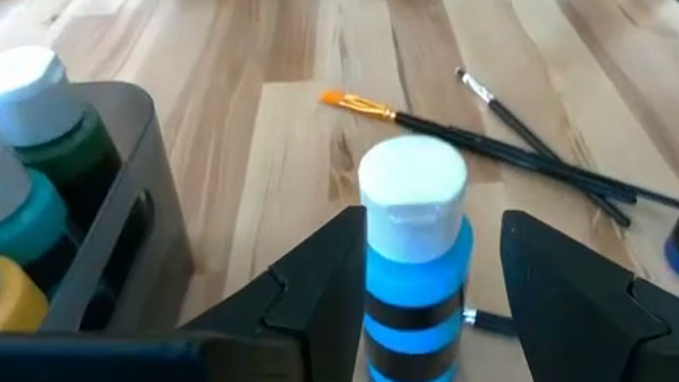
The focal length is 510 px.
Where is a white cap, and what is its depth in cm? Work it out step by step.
Location: (412, 169)
Opposite edges: (412, 136), (412, 262)
Span in the image = 262 - 136 = 126 px
True span: about 3.1 cm
Distance from the camera = focal length * true span / span in the image = 510 * 3.1 / 126 = 12.5 cm
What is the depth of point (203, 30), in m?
0.376
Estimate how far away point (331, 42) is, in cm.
35.6
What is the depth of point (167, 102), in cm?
31.0
